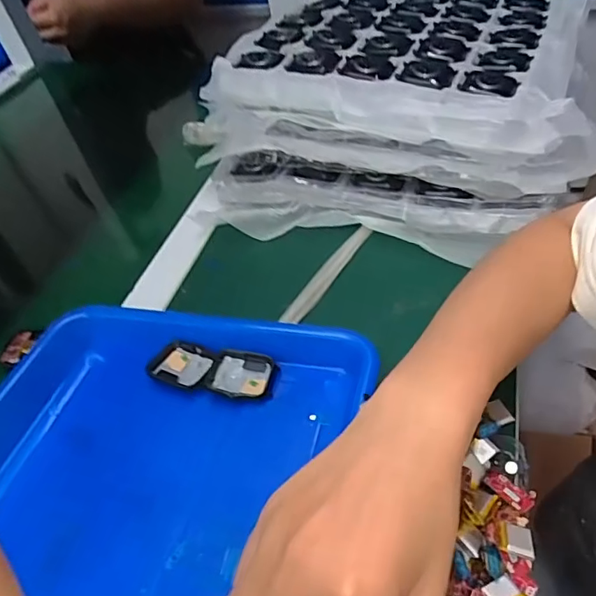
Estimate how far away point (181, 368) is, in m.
0.358
